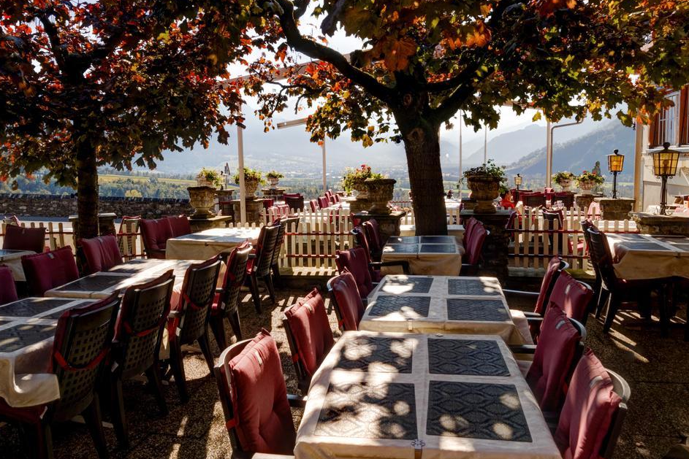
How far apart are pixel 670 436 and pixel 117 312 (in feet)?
12.1

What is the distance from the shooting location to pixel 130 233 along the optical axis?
29.3 feet

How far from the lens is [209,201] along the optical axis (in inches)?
350

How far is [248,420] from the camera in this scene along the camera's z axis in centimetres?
198

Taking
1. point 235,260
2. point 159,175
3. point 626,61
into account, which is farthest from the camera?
point 159,175

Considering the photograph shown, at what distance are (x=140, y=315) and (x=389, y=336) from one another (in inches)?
65.2

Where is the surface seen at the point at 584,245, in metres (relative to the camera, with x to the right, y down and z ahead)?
(3.66, 0.25, 7.90)

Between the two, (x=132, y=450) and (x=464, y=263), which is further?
(x=464, y=263)

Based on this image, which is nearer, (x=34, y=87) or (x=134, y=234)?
(x=34, y=87)

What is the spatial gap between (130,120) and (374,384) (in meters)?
4.85

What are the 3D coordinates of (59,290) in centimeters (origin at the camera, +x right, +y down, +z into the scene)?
(-235, 50, 428)

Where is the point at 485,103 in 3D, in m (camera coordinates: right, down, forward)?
(2.03, -1.82, 7.46)

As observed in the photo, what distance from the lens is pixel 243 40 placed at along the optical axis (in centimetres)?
685

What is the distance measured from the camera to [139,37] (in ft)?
20.7

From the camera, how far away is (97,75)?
7.10 metres

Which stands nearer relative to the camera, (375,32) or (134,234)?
(375,32)

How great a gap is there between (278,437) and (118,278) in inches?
126

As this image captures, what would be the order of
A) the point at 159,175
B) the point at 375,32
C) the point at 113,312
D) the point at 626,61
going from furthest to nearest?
the point at 159,175 > the point at 626,61 > the point at 375,32 > the point at 113,312

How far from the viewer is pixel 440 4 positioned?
357 centimetres

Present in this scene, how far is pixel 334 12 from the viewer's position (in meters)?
4.01

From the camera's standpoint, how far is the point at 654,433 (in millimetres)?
3420

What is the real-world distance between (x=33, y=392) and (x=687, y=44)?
6959mm

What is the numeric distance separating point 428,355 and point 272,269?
566 cm
